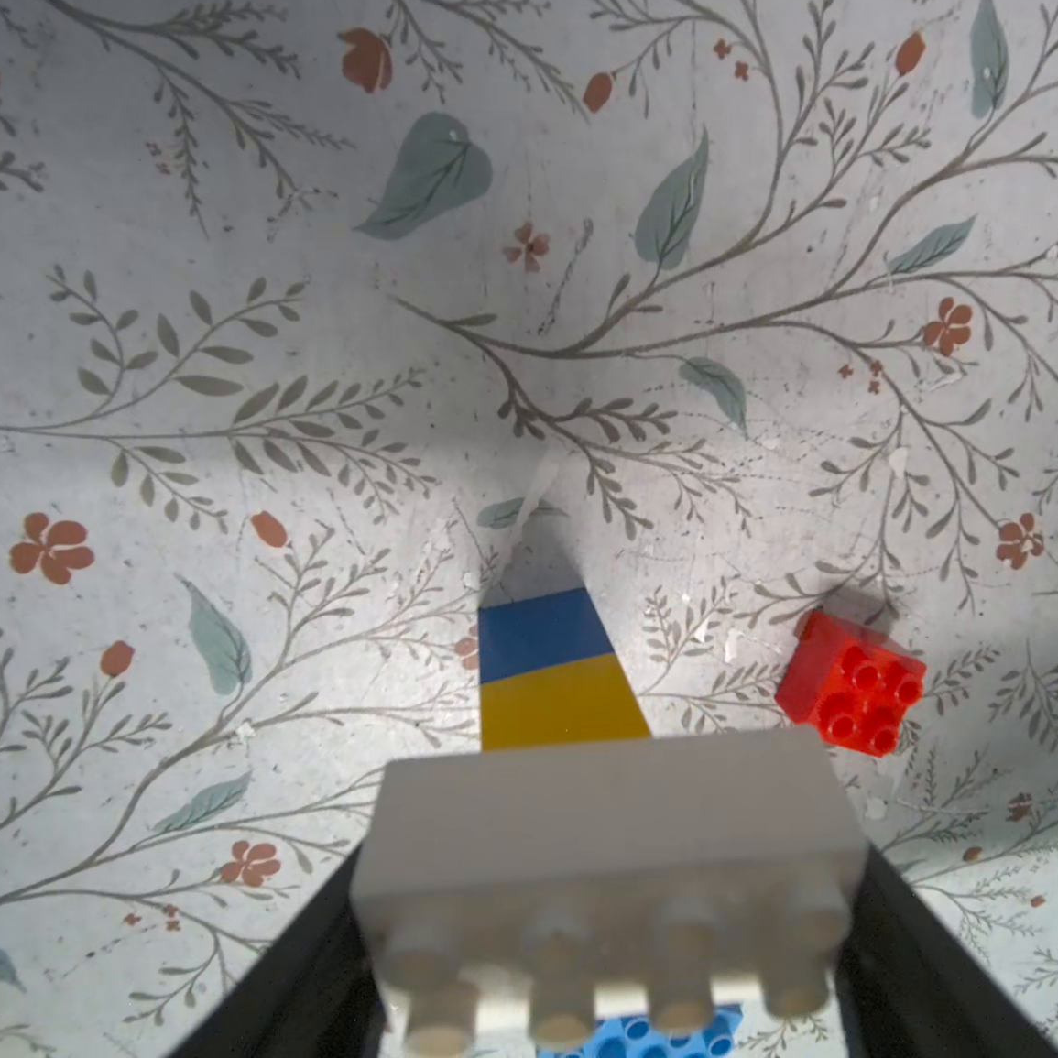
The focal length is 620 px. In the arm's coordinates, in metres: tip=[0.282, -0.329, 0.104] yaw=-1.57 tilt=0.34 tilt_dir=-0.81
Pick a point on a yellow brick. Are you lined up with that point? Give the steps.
Yellow brick: pixel (558, 704)
Where the gripper would land: (608, 857)
Error right in the image ~ -0.001 m
Error up in the image ~ 0.003 m
Image right, in the arm's axes = (cos(yaw), sin(yaw)) = (cos(-1.57), sin(-1.57)) = (0.001, -1.000)
Image up, in the arm's axes = (-sin(yaw), cos(yaw)) = (1.000, 0.001)
Move = error right * image right + error up * image up = -0.001 * (0.001, -1.000) + 0.003 * (1.000, 0.001) = (0.003, 0.001) m
Target = tip + move = (0.282, -0.329) + (0.003, 0.001) = (0.285, -0.328) m
Length of the move = sqrt(0.003**2 + 0.001**2) = 0.003 m
Lined up (within 0.02 m)? 0.003 < 0.02, so yes
